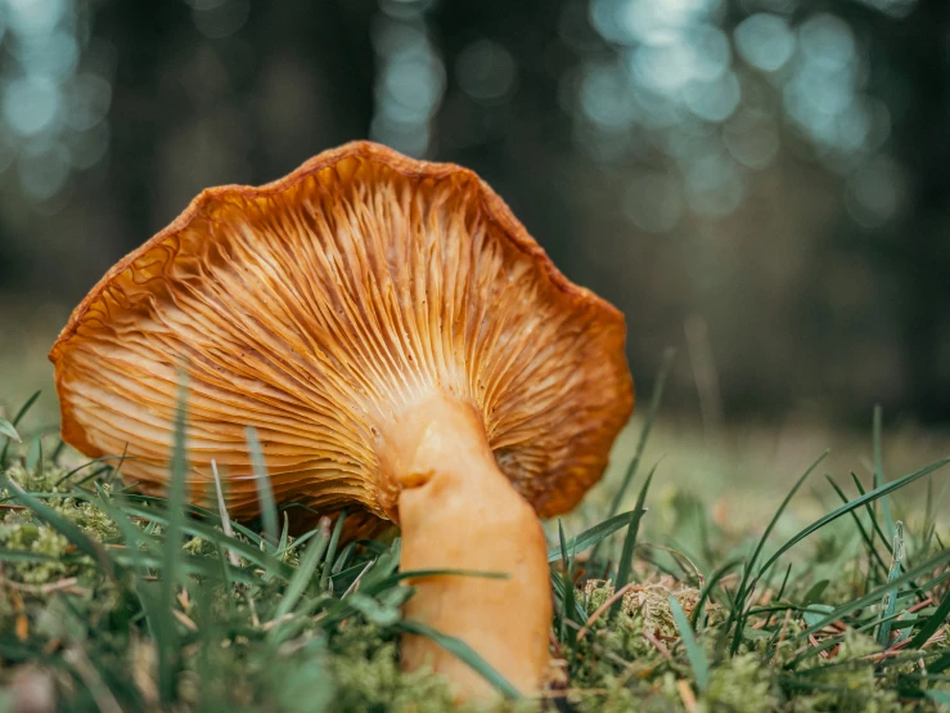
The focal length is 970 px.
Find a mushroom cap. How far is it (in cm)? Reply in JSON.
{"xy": [343, 337], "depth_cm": 16.1}
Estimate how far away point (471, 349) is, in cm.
16.8
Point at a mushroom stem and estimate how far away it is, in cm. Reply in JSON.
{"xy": [469, 541], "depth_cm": 13.5}
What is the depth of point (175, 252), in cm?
15.6
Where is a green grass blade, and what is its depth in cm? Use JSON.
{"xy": [172, 556], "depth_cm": 11.0}
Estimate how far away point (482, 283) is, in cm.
17.2
